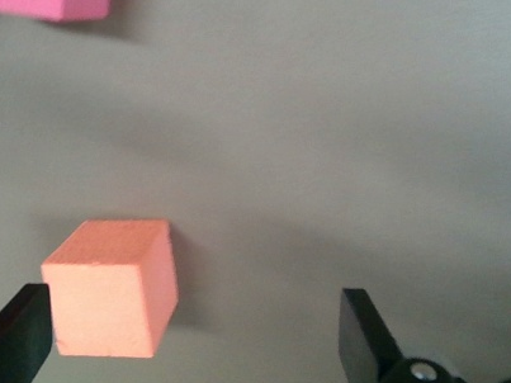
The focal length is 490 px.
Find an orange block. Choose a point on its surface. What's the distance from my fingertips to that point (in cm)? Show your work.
Where the fingertips would meet: pixel (196, 312), depth ≈ 16.4 cm
Orange block: pixel (109, 277), depth ≈ 27.5 cm
Ahead = object depth − fingertip depth = 27.5 − 16.4 = 11.1 cm
Right of the fingertips ≈ -5.5 cm
Down from the fingertips ≈ 2.2 cm
Distance = √(ahead² + right² + down²) = √(11.1² + (-5.5)² + 2.2²) = 12.6 cm
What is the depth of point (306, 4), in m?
0.277
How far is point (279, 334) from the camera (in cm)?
33.4
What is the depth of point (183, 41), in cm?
29.3
